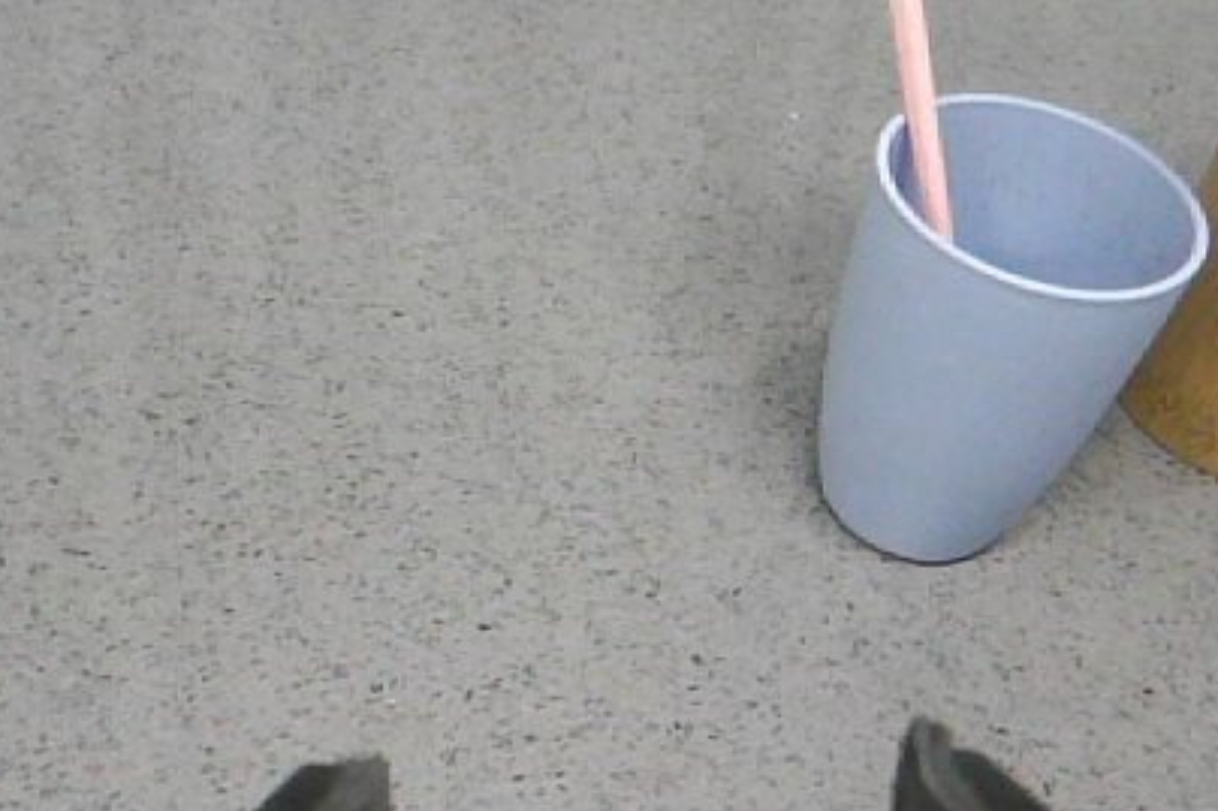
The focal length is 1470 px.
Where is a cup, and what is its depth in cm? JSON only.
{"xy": [984, 336], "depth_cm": 32.9}
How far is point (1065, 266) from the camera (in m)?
0.385
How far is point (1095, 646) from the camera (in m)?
0.390
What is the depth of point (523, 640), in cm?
36.3
